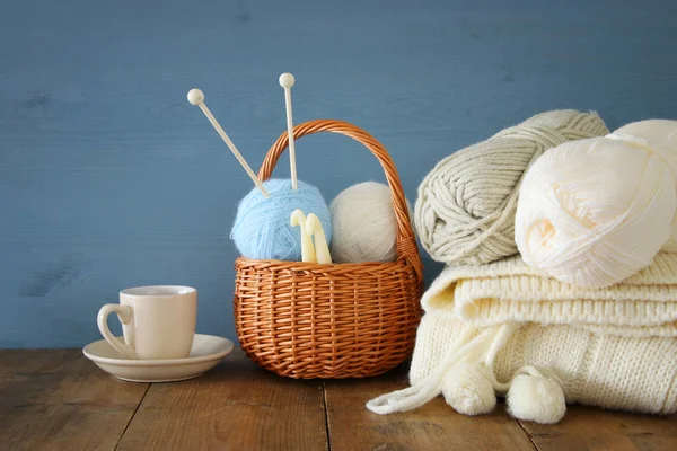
- camera to the blue yarn ball located at (273, 220) distance pls
No need to be exact.
- Around 1007 mm
- How far is the white saucer located at (160, 368) located from the spot at pixel (248, 250)? No need to be exact.
- Around 127 mm
- Could you figure out which of the white yarn ball located at (595, 211) and the wooden knitting needle located at (287, 86) is farther away?
- The wooden knitting needle
- Let me know the depth of the spot at pixel (96, 74). No need to be exact.
- Around 1174 mm
- Hey, which is nearer the camera, the white saucer located at (160, 368) or the spot at pixel (271, 103)?
- The white saucer located at (160, 368)
